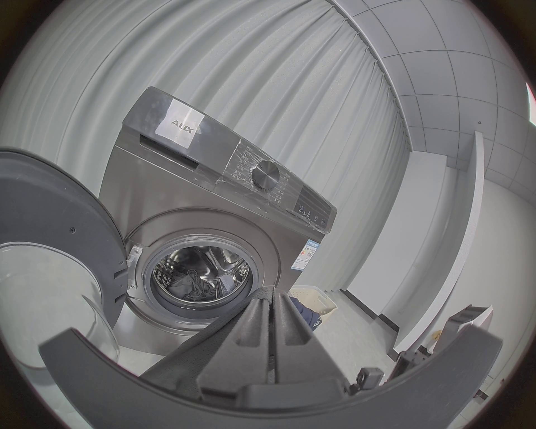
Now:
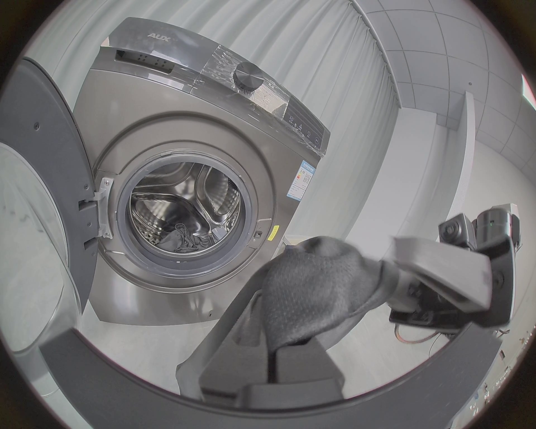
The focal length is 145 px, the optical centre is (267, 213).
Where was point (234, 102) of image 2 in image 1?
[251, 200]
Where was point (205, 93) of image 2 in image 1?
[226, 192]
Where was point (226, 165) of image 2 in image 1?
[240, 249]
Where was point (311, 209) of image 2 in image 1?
[317, 256]
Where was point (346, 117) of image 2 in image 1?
[357, 168]
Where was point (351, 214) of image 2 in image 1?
[358, 259]
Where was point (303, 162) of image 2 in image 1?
[308, 240]
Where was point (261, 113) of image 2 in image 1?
[274, 207]
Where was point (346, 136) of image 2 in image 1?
[357, 186]
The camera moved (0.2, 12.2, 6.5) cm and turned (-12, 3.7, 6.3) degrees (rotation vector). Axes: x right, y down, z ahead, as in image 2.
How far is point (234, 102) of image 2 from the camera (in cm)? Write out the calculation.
In image 1: (251, 200)
Lens distortion: too large to triangulate
Depth by eye ≈ 22.8 cm
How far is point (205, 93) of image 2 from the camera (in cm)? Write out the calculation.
In image 1: (226, 192)
Lens distortion: too large to triangulate
Depth by eye ≈ 19.7 cm
